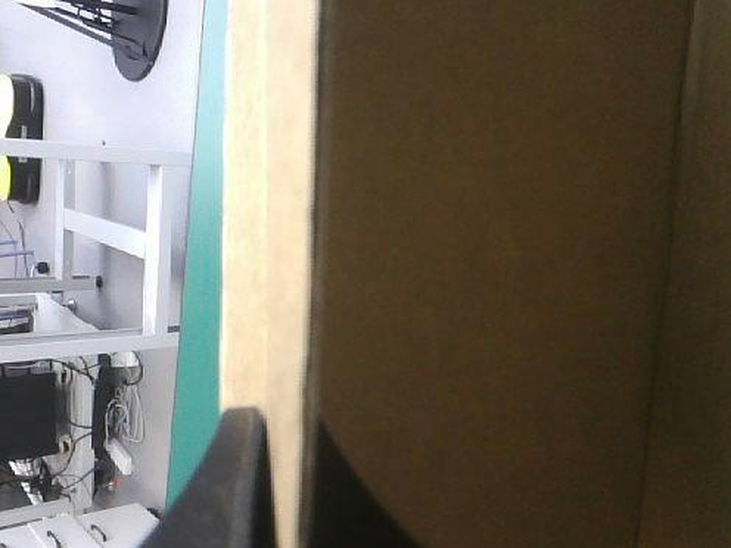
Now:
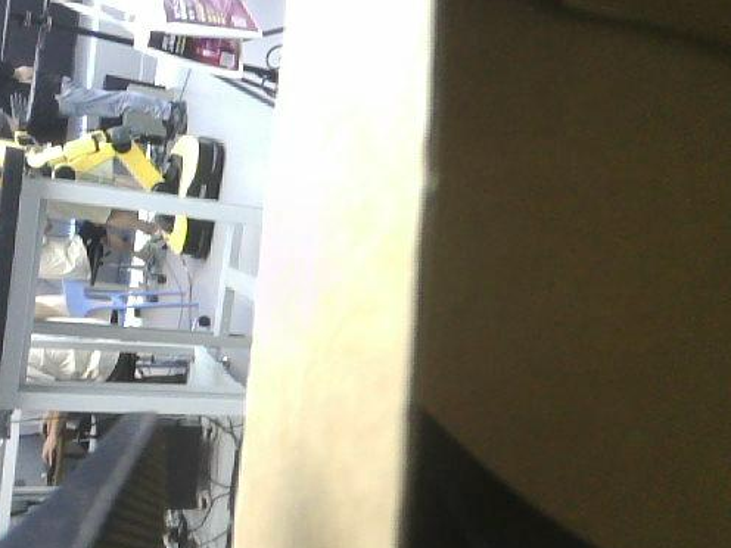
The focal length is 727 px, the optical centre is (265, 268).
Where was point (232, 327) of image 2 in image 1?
[75, 270]
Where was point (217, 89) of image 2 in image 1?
[27, 19]
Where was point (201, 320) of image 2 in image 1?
[39, 266]
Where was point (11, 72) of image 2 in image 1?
out of view
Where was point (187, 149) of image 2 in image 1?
[0, 88]
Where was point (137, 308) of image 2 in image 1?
out of view
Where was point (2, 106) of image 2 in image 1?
out of view
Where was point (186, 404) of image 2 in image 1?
[37, 350]
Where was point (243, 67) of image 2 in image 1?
out of view
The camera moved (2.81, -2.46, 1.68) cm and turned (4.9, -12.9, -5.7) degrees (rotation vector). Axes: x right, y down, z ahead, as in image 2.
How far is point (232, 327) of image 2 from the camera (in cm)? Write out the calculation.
In image 1: (75, 270)
Lens distortion: small
Without the rotation = (75, 270) rotated by (-4.9, 12.9, 5.7) degrees = (240, 321)
Shift in x = 240 - 232 = 8 px, too small to triangulate
Estimated depth ≈ 305.8 cm
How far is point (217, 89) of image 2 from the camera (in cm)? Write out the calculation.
In image 1: (27, 19)
Lens distortion: small
Without the rotation = (27, 19) rotated by (-4.9, 12.9, 5.7) degrees = (223, 83)
Shift in x = 223 - 217 = 6 px, too small to triangulate
Estimated depth ≈ 378.2 cm
